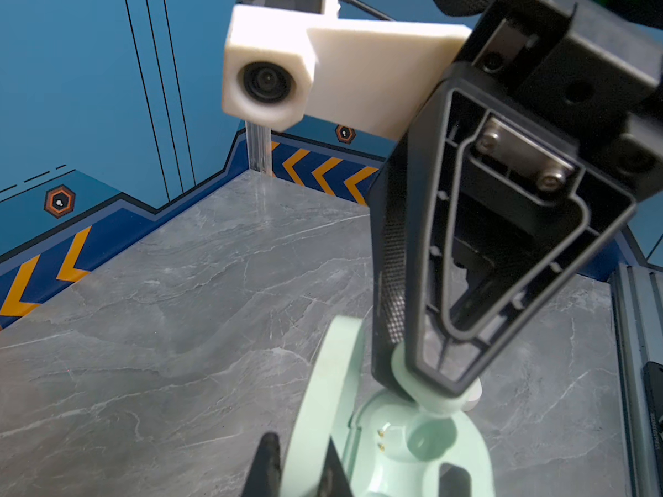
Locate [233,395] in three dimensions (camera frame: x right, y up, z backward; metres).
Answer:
(-0.116, -0.158, -0.424)

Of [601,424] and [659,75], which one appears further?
[601,424]

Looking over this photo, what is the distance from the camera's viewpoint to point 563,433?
1.408ft

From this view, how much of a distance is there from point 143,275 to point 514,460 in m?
0.53

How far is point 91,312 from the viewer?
1.632 feet

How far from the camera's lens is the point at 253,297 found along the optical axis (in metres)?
0.55

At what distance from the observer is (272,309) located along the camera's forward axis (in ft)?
1.74

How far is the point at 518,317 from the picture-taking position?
10.8 cm

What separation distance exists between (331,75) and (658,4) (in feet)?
0.45

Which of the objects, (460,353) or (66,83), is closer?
(460,353)

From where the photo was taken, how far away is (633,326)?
561 millimetres

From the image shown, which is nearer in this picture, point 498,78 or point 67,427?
point 498,78

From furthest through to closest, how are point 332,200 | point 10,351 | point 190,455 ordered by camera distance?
point 332,200 → point 10,351 → point 190,455

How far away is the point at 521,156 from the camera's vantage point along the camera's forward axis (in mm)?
118

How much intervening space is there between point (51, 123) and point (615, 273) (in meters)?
0.90

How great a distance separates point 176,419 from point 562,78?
0.43 meters

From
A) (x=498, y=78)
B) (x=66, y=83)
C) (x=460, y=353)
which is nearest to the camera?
(x=460, y=353)

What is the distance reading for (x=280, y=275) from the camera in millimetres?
583

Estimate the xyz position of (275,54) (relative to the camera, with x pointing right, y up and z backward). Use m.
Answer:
(-0.019, 0.059, -0.119)

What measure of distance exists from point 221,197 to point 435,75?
0.67 meters

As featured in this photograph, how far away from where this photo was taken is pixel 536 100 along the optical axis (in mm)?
118

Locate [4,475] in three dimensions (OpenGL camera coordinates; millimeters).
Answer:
(-319, -207, -336)

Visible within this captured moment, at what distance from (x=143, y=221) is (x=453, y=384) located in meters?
0.68
